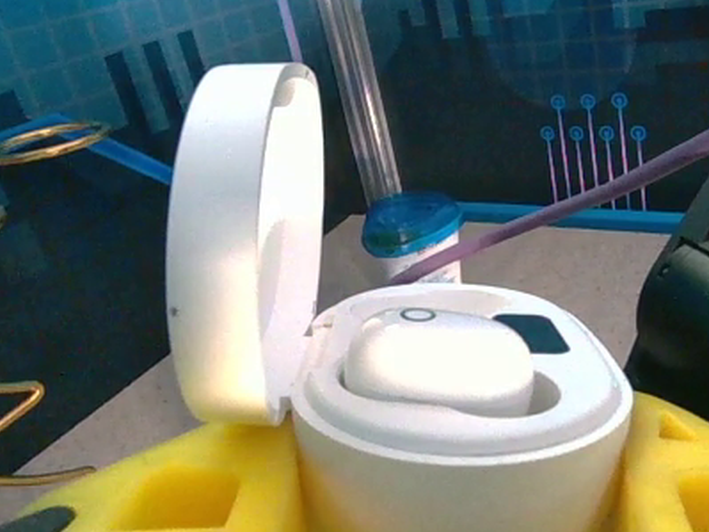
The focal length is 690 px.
Suppose the image is rotated so its right edge becomes the top edge. Would the lid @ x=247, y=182 be below or above the earbud @ x=454, y=360?
Below.
Knock the earbud @ x=454, y=360 into the lid: which way does the lid go on camera, left or right?
Left.
